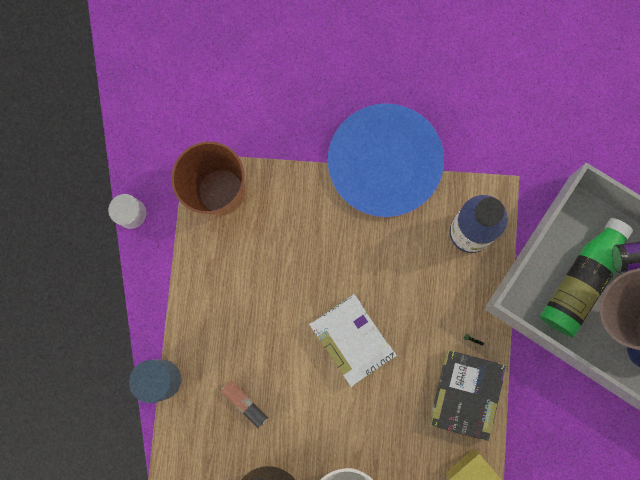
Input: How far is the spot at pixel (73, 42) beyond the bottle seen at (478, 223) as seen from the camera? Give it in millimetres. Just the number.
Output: 1076
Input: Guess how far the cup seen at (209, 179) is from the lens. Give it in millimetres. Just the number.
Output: 988
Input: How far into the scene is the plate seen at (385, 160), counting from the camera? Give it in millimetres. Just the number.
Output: 978
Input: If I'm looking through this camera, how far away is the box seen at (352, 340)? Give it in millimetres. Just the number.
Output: 924
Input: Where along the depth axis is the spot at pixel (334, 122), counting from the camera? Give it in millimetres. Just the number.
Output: 993
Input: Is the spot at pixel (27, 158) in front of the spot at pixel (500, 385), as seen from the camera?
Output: No.
